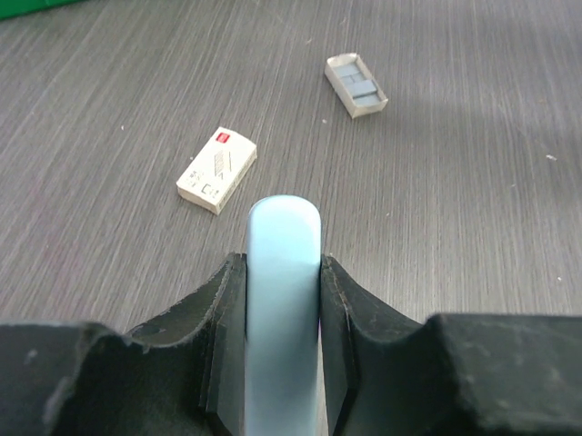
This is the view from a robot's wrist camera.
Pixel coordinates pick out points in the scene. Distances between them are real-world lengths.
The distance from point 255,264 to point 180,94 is 205 millimeters.
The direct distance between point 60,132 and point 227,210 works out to 136 millimeters.
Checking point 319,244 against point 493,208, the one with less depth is point 319,244.
